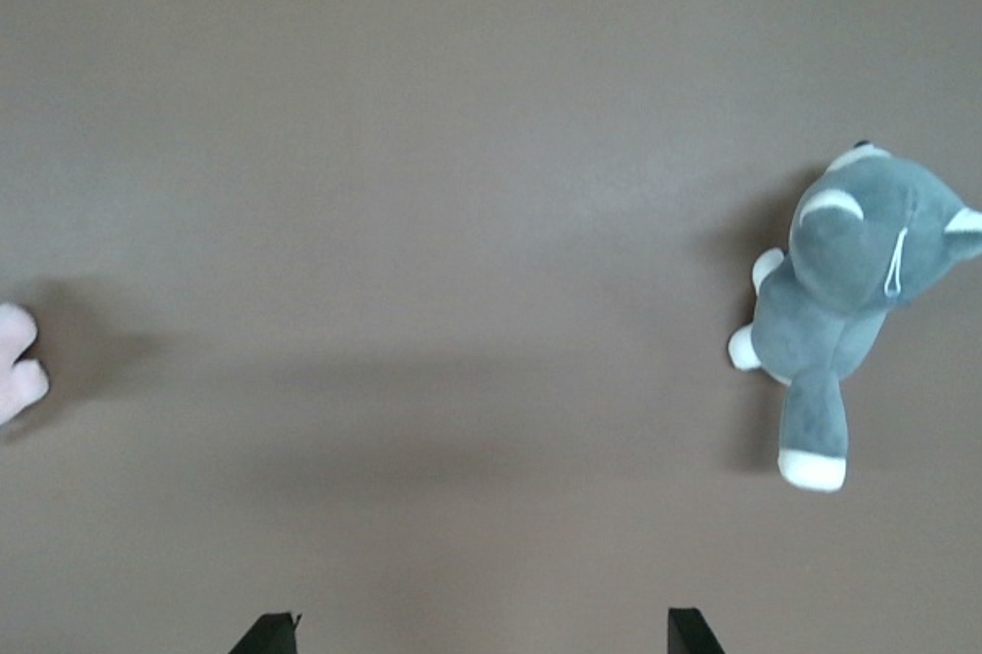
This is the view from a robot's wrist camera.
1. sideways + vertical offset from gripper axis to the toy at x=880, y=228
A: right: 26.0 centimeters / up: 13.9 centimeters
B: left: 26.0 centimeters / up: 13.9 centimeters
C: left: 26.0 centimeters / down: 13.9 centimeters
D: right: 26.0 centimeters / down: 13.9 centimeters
A
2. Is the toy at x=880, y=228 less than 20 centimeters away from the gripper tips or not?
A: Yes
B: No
B
